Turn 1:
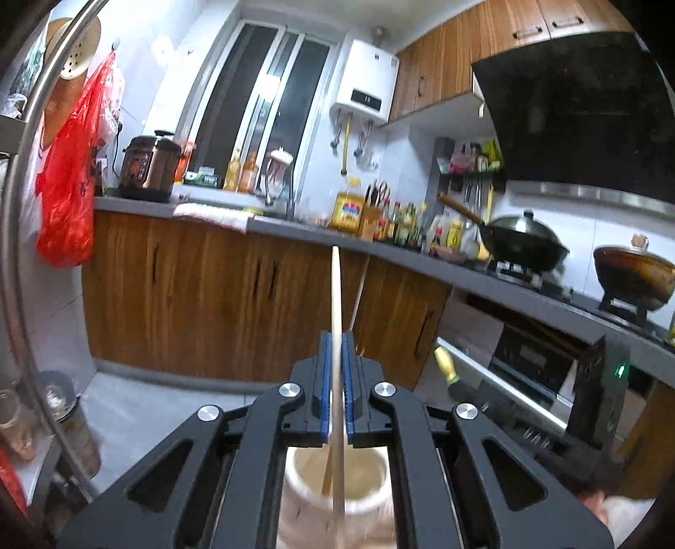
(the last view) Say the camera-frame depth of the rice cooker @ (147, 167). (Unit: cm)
74.5
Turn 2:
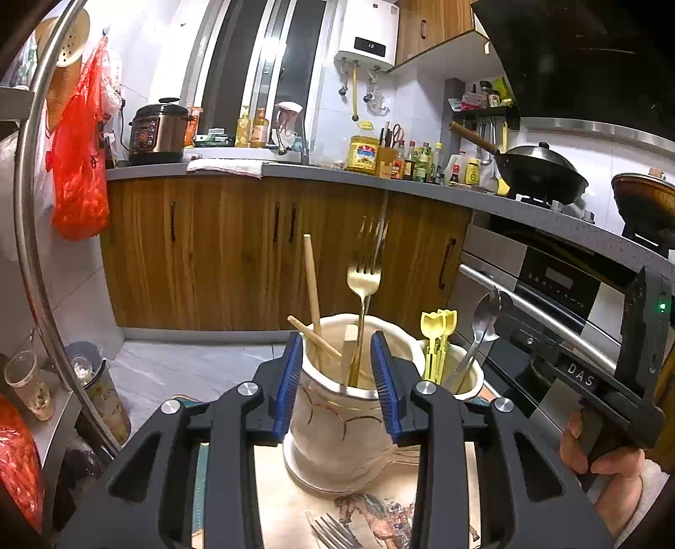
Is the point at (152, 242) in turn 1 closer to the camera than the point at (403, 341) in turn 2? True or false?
False.
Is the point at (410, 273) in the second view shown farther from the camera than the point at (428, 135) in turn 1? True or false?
False.
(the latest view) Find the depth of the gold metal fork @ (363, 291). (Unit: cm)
19.8
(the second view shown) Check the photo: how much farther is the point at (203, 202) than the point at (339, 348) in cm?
63.5
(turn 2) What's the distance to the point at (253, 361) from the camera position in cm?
103.3
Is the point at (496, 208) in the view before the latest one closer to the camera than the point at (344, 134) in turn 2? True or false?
True.
